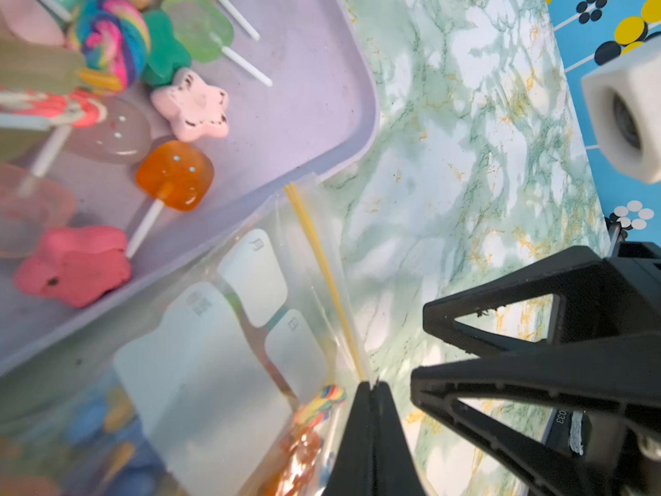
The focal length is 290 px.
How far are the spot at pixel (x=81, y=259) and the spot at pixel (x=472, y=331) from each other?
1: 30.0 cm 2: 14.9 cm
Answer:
2
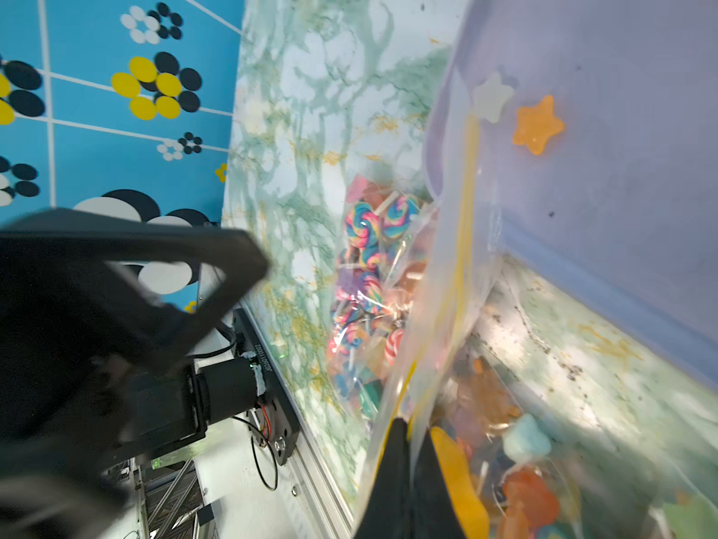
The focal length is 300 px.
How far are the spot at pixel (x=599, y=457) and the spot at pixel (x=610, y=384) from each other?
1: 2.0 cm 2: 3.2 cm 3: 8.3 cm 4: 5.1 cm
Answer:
2
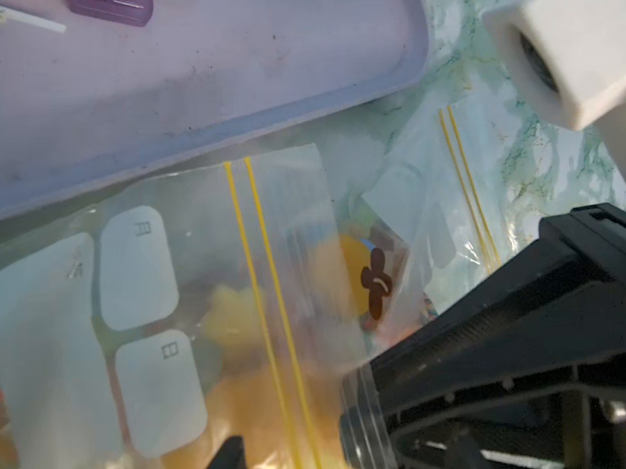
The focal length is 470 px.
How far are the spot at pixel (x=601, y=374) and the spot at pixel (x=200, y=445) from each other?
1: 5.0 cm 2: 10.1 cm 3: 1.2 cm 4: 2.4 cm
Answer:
2
